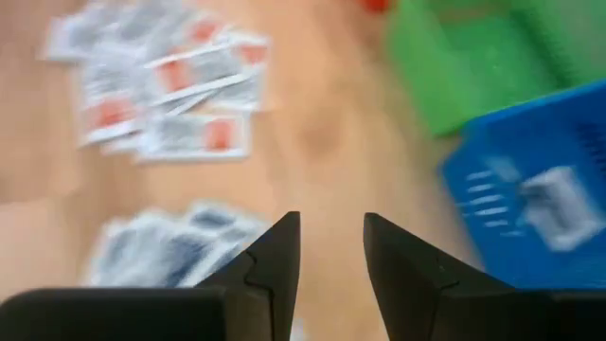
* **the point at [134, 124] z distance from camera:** 19 cm
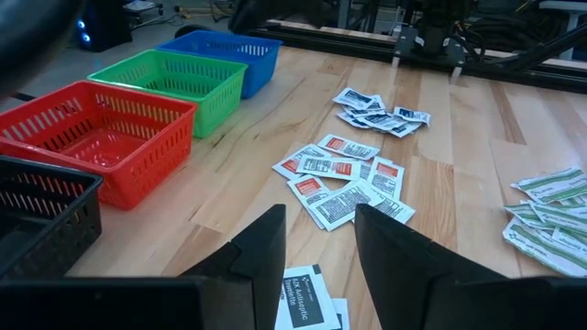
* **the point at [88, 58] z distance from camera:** 290 cm
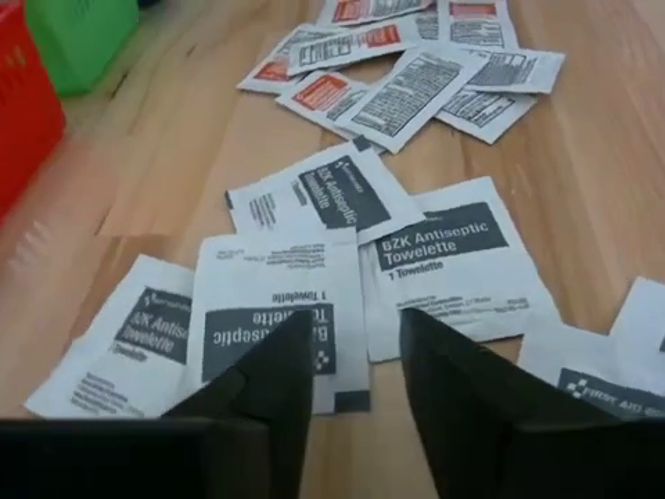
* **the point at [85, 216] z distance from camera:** 18 cm
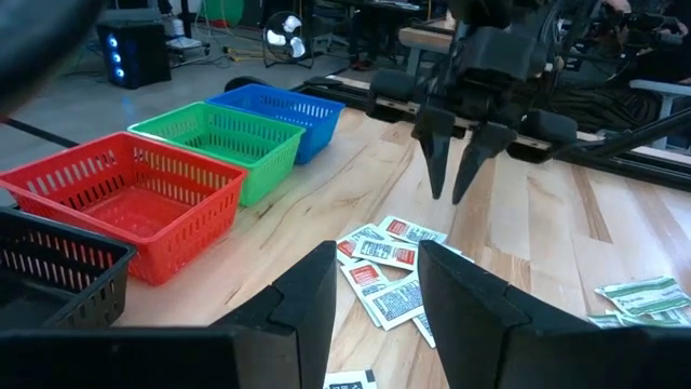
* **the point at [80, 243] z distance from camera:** 22 cm
